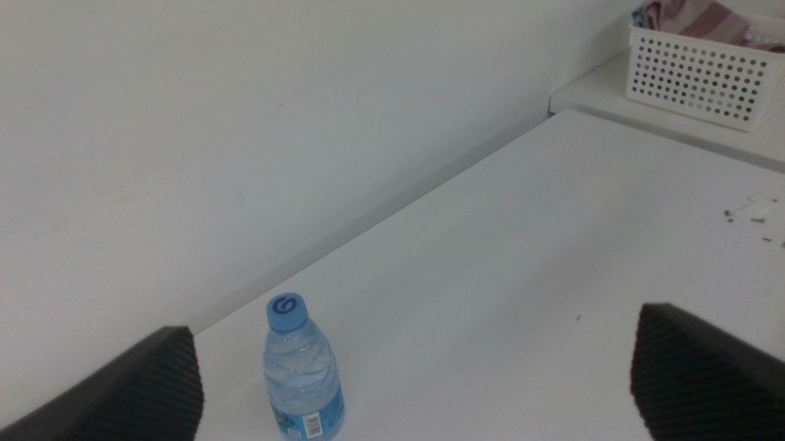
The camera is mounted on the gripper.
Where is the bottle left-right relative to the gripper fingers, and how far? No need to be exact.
left 80 millimetres
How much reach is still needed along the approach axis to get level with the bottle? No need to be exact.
285 millimetres
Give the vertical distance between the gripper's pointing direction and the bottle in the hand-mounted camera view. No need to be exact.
down 214 millimetres
